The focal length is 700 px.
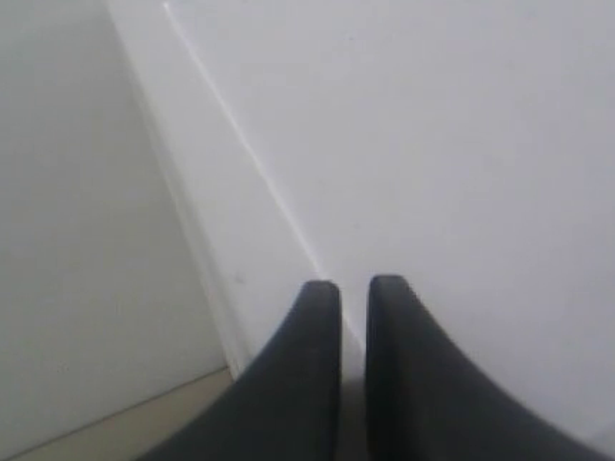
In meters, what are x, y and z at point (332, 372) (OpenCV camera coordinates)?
(0.003, 0.018, 0.090)

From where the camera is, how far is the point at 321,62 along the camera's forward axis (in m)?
0.225

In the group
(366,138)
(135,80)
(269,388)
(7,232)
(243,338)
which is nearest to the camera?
(269,388)

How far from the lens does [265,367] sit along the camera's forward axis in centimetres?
8.8

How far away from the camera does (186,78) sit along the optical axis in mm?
219

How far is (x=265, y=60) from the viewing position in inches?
9.01

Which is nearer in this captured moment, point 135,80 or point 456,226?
point 456,226

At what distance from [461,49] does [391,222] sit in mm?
85

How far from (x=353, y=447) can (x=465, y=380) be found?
0.048 metres

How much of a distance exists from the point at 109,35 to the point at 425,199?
16.1 cm

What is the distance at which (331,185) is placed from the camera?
179 mm

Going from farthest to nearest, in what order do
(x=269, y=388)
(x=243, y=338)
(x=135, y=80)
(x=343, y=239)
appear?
(x=135, y=80) > (x=343, y=239) > (x=243, y=338) > (x=269, y=388)

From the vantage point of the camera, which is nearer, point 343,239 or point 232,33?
point 343,239

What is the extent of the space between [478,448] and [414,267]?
0.091m

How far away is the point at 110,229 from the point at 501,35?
0.611 feet

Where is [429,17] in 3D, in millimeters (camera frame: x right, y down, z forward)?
(43, -75, 240)

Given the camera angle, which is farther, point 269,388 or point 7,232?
point 7,232

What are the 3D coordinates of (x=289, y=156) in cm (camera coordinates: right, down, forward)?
(-0.5, -2.0, 19.0)

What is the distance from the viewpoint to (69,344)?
33.3 cm

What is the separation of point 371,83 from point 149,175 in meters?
0.134

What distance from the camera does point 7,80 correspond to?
0.882 ft

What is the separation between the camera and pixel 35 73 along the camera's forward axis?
0.272 meters

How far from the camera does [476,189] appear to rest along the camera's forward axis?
17.4cm
